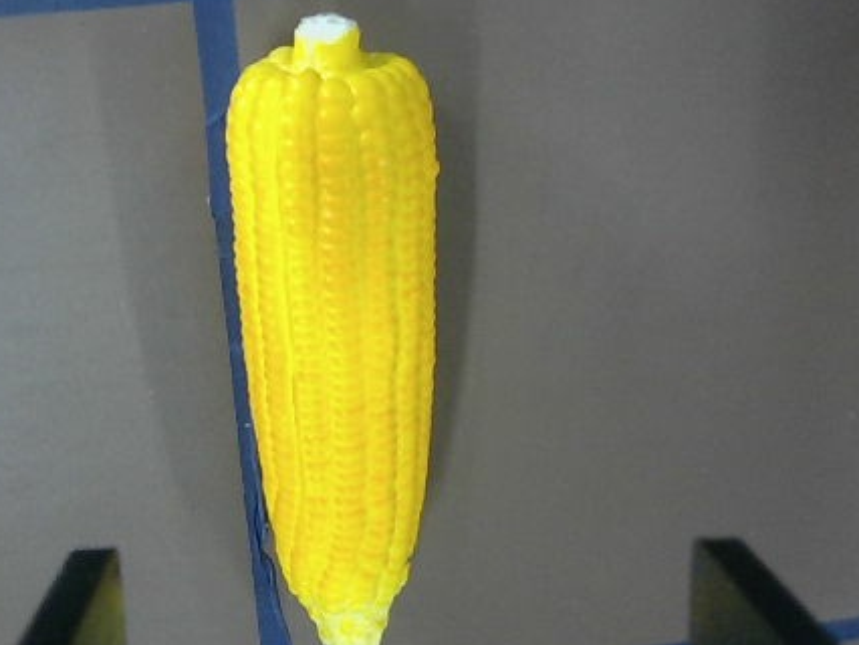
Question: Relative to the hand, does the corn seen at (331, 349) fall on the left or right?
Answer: left

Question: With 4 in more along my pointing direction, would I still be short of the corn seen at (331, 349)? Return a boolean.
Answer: false

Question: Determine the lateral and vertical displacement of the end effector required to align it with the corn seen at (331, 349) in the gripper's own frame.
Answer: left by 0.5 in; up by 0.9 in

